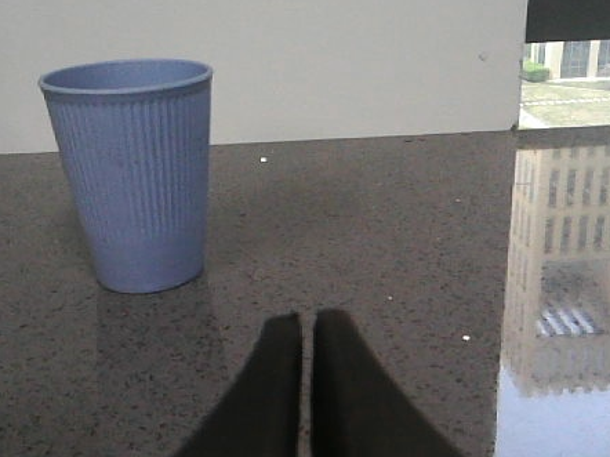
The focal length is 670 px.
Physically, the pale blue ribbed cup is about 12 centimetres in length.
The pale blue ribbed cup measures 7 centimetres across.
